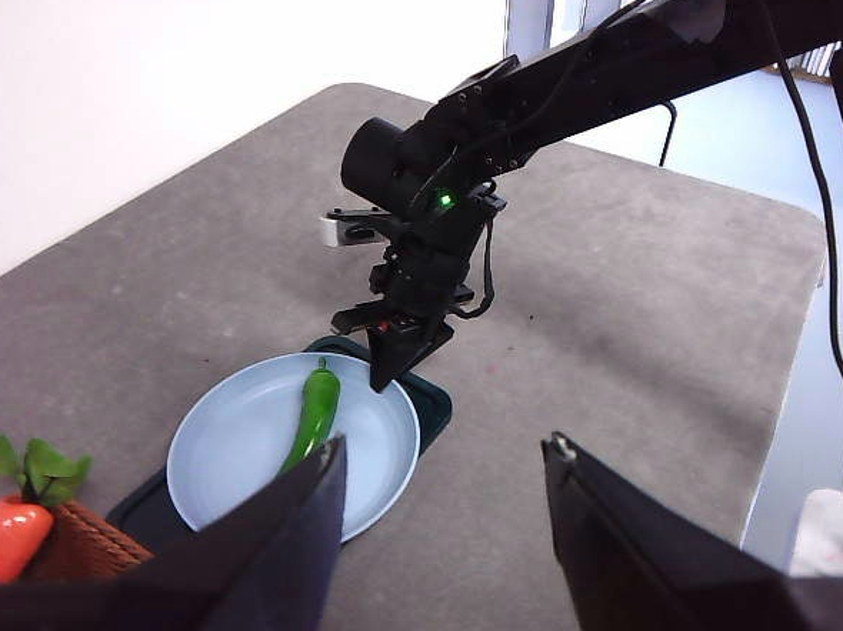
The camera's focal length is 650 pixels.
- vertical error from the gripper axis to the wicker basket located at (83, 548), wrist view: 8.9 inches down.
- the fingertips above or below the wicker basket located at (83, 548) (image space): Above.
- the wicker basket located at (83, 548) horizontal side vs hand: Left.
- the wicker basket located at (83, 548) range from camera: 17.4 inches.
